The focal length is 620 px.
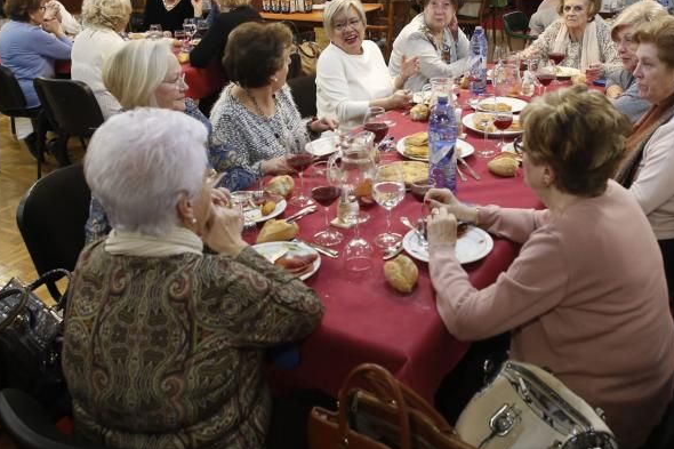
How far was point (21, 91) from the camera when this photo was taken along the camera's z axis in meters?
4.70

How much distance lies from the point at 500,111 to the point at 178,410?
7.05ft

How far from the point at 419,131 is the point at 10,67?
3.53 meters

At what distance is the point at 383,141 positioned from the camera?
8.49 feet

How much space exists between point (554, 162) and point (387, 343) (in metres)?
0.58

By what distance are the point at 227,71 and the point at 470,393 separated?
1562 mm

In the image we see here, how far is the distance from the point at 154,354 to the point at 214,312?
136 mm

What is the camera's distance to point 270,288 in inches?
53.6

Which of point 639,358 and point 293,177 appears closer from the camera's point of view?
point 639,358

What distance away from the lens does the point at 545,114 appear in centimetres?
147

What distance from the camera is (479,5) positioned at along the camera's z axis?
30.1 feet

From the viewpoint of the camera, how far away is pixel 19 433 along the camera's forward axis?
4.01 ft

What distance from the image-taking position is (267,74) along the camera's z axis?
2546mm

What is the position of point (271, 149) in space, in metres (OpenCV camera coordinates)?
(-0.27, -0.32, 2.64)

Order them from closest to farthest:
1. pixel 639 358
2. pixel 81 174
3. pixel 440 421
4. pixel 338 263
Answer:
pixel 440 421
pixel 639 358
pixel 338 263
pixel 81 174

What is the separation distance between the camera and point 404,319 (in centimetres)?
156

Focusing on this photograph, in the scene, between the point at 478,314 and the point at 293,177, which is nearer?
the point at 478,314

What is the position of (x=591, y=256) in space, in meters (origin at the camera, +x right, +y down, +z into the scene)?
(0.58, 0.07, 1.38)

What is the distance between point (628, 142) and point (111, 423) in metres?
2.10

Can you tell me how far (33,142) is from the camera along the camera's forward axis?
204 inches

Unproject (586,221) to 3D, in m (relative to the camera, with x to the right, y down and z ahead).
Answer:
(0.57, -0.01, 1.39)

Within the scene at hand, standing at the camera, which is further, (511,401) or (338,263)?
(338,263)

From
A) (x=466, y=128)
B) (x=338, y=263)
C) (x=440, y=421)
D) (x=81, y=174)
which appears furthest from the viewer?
(x=466, y=128)
